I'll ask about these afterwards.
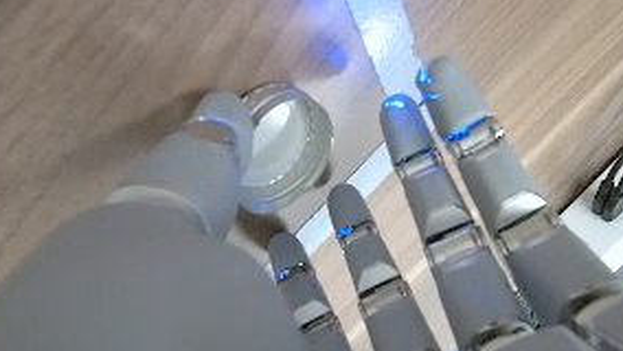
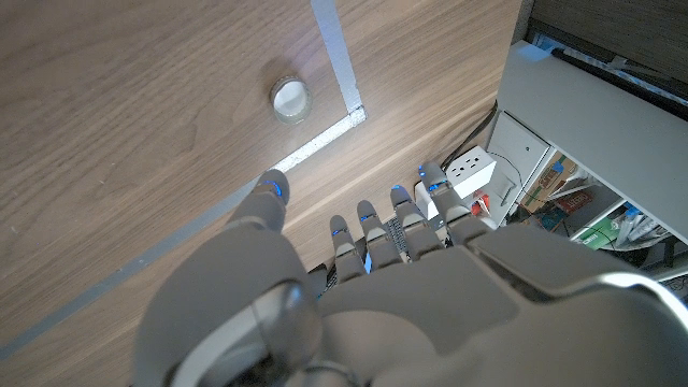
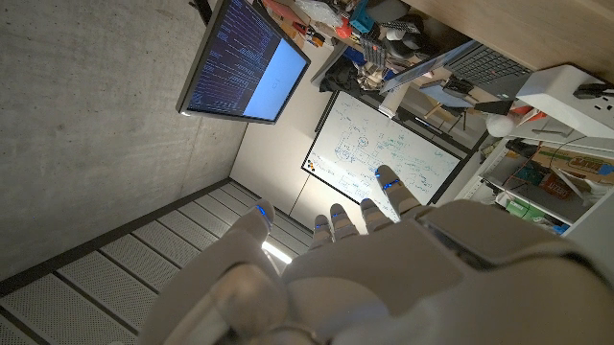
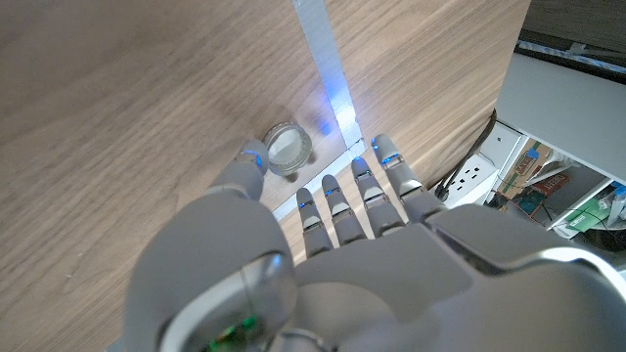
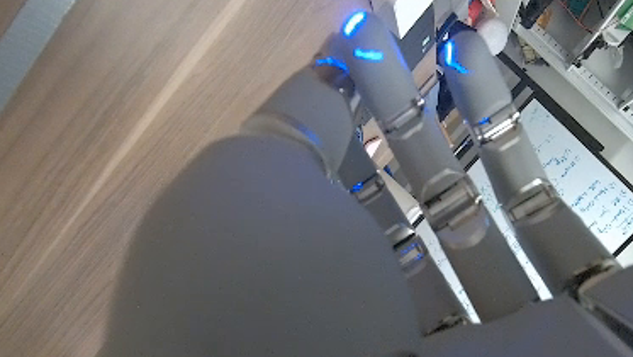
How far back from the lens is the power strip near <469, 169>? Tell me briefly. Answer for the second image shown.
0.426 m, roughly.
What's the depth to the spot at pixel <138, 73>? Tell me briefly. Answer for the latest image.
0.304 m.
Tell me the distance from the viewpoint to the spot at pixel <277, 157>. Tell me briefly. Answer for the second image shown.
0.272 m from the camera.
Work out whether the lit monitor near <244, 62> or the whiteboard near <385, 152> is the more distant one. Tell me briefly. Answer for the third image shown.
The whiteboard is more distant.
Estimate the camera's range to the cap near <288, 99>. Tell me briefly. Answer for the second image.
That's 0.227 m.
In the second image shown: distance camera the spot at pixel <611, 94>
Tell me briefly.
1.207 m from the camera.
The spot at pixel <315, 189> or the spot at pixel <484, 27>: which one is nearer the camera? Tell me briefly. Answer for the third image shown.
Should be the spot at pixel <484, 27>.
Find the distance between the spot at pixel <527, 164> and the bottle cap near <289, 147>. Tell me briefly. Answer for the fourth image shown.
Approximately 1.611 m.
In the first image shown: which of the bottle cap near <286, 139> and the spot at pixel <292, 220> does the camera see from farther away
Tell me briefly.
The spot at pixel <292, 220> is further away.
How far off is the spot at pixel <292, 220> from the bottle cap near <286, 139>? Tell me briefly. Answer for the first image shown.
The distance is about 0.047 m.
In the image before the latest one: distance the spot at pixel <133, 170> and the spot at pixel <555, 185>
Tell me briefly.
I get 2.174 m.
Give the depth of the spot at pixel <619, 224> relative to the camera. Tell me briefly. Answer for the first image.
0.345 m from the camera.
